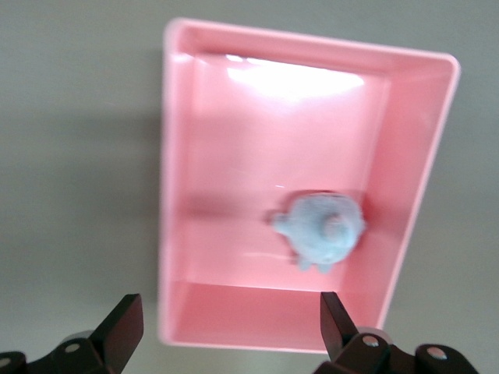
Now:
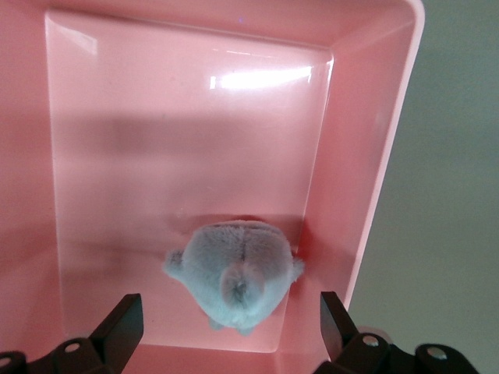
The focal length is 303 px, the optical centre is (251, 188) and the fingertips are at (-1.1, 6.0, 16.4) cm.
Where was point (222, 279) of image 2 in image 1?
[327, 225]
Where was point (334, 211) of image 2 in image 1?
[392, 185]
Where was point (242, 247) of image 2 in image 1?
[334, 207]
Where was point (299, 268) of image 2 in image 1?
[364, 225]
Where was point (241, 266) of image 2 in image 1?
[339, 217]
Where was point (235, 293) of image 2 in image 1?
[339, 232]
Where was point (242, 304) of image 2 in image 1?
[343, 239]
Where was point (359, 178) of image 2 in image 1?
[412, 162]
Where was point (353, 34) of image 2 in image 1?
[408, 71]
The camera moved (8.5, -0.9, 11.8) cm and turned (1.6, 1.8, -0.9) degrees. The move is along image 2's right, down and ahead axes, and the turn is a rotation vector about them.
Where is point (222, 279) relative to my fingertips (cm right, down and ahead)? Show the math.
Same point in image 1: (327, 225)
Lens distortion: small
Corrected for the turn = (327, 225) rotated by (-1.6, -1.8, 0.9) degrees = (317, 234)
Disparity in x = 317 − 222 = 95 px
Pixels from centre = 317 − 251 = 66 px
Depth = (focal length × move right − pixels from centre × move ahead) / disparity = (303 × 8.5 − 66 × 11.8) / 95 = (2575.5 − 778.8) / 95 = 1796.7 / 95 = 18.9 cm
Right of the camera = (x − centre x) × depth / focal length = (222 − 251) × 18.9 / 303 = -1.8 cm
Down from the camera = (y − centre y) × depth / focal length = (279 − 188) × 18.9 / 303 = 5.7 cm
From the fingertips = (right, down, depth) − fingertips = (-1.8, 5.7, 18.9) − (-1.1, 6.0, 16.4) = (-0.7, -0.3, 2.5) cm
If I closed now, would that point be between the fingertips? no
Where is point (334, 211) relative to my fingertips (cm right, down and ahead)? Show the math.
Same point in image 1: (392, 185)
Lens distortion: small
Corrected for the turn = (392, 185) rotated by (-1.6, -1.8, 0.9) degrees = (381, 196)
Disparity in x = 381 − 334 = 47 px
Pixels from centre = 381 − 251 = 130 px
Depth = (focal length × move right − pixels from centre × move ahead) / disparity = (303 × 8.5 − 130 × 11.8) / 47 = (2575.5 − 1534) / 47 = 1041.5 / 47 = 22.2 cm
Right of the camera = (x − centre x) × depth / focal length = (334 − 251) × 22.2 / 303 = 6.1 cm
Down from the camera = (y − centre y) × depth / focal length = (211 − 188) × 22.2 / 303 = 1.7 cm
From the fingertips = (right, down, depth) − fingertips = (6.1, 1.7, 22.2) − (-1.1, 6.0, 16.4) = (7.2, -4.3, 5.8) cm
If I closed now, would that point be between the fingertips? no
